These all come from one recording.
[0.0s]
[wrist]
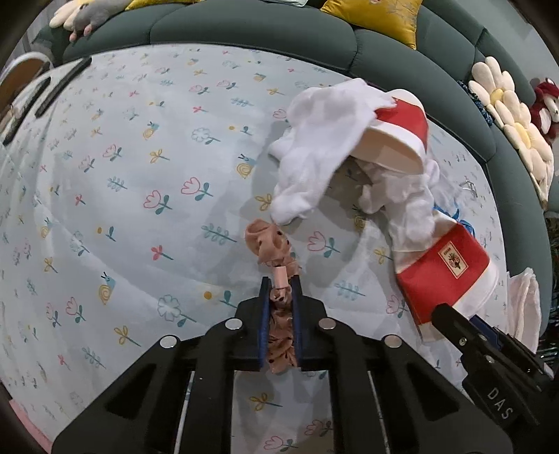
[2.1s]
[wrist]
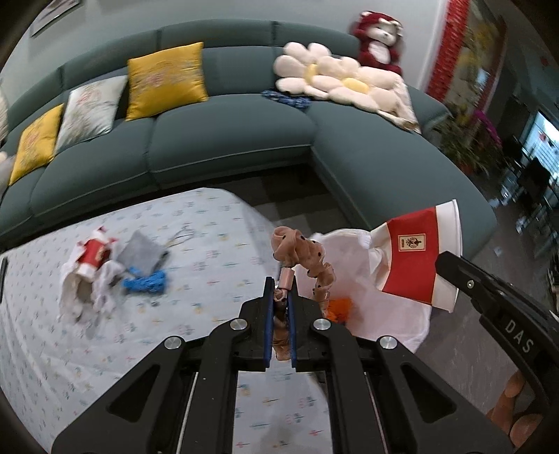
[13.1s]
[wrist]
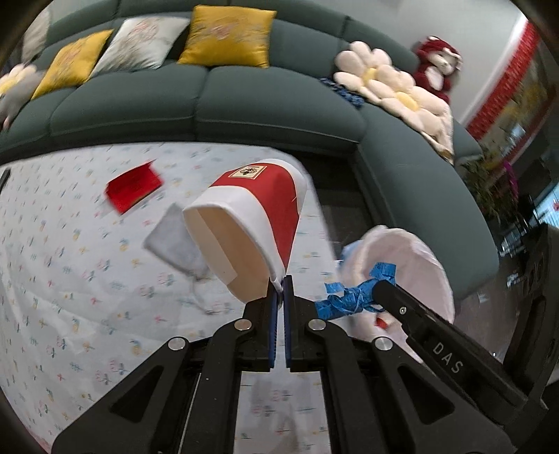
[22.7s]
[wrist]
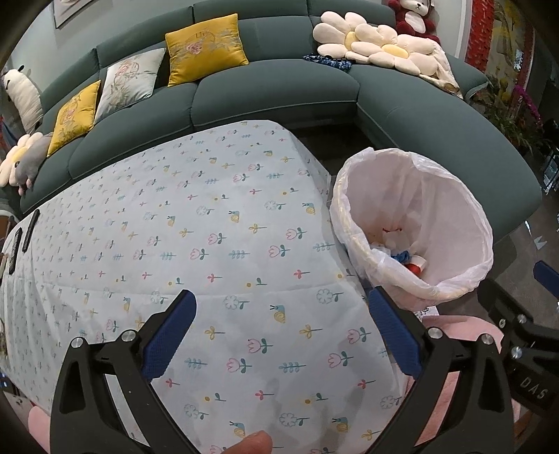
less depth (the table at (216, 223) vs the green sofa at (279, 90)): table
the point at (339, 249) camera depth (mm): 238
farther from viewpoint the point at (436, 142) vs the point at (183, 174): point at (436, 142)
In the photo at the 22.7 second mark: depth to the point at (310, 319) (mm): 201
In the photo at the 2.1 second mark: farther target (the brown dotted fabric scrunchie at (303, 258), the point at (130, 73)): point at (130, 73)
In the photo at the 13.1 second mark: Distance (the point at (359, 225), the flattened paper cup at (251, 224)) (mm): 1005
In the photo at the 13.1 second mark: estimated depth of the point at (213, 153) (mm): 378
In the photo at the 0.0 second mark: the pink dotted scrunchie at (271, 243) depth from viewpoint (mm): 108
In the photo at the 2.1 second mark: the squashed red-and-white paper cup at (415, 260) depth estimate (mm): 151
